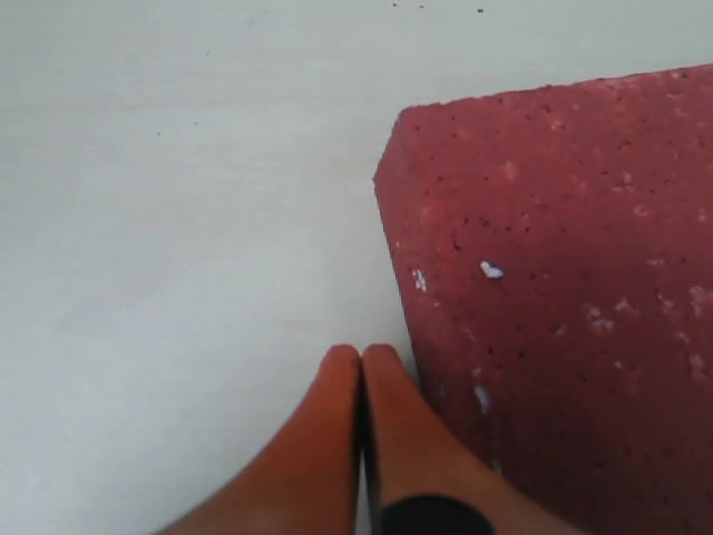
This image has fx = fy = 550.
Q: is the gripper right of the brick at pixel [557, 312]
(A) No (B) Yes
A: A
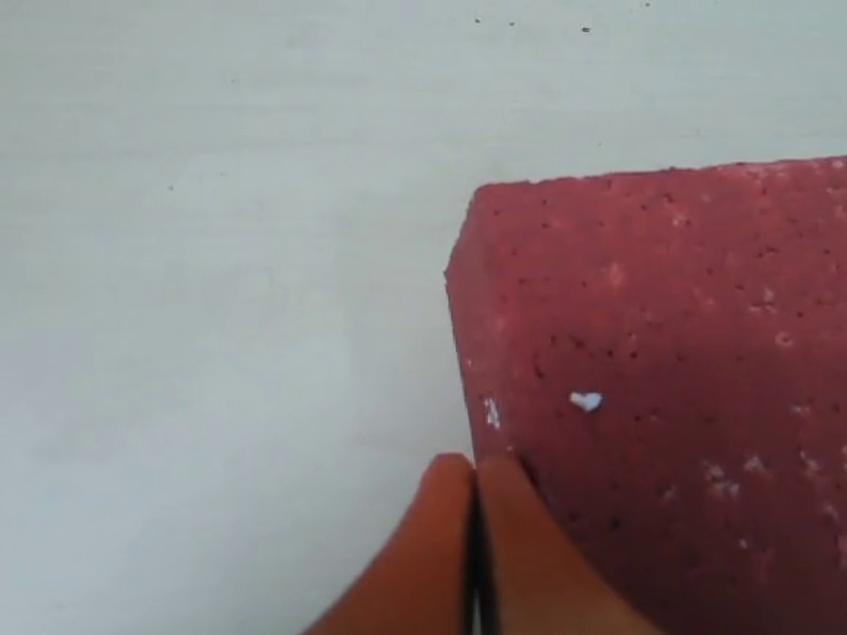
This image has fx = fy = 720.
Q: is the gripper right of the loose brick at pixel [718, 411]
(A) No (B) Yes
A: A
